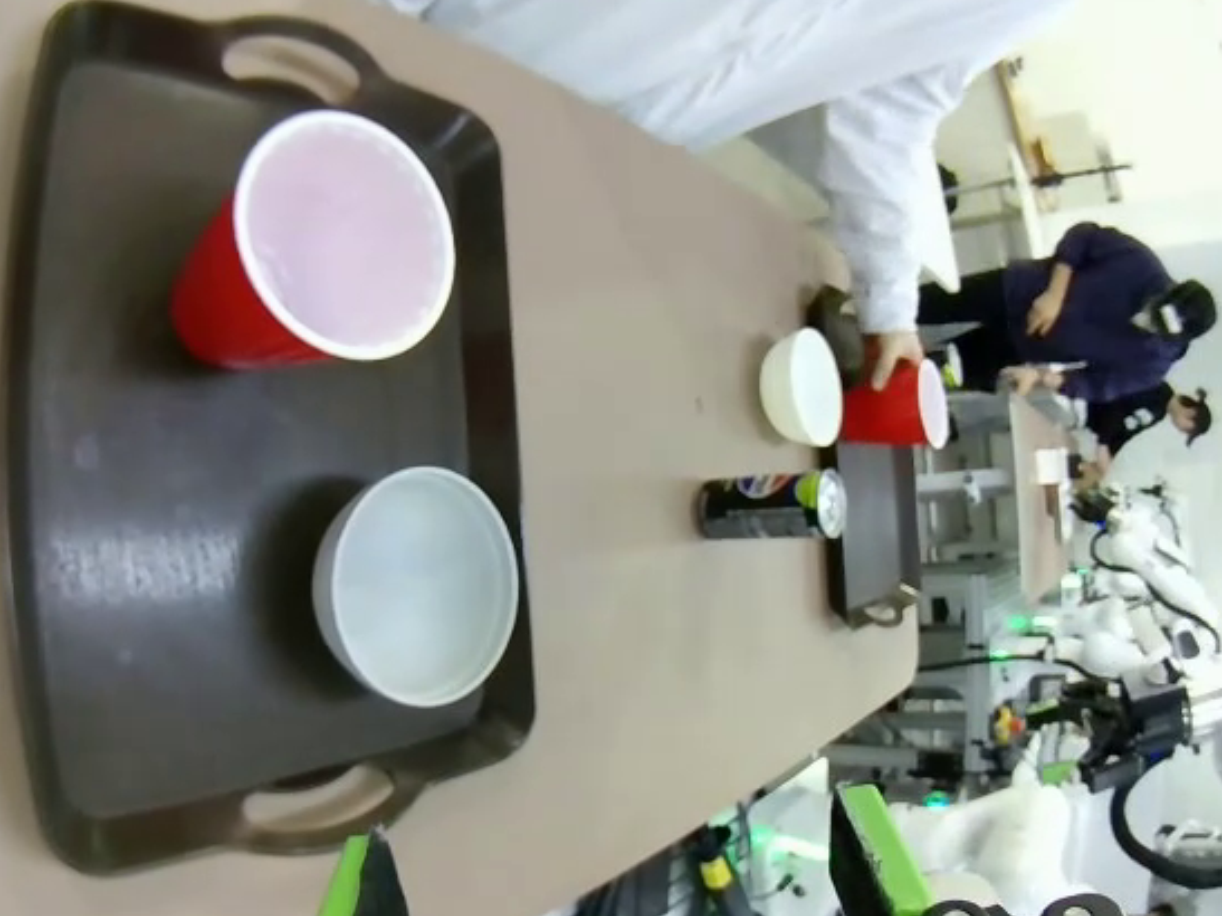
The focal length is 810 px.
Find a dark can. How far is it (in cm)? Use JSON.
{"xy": [785, 503], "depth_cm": 61.0}
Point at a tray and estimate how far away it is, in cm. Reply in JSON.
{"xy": [179, 490], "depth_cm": 34.8}
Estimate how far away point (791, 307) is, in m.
0.899
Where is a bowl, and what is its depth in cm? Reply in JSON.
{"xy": [416, 568], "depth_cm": 42.7}
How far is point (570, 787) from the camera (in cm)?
55.8
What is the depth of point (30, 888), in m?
0.273
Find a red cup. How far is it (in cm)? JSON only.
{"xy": [903, 414], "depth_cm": 84.6}
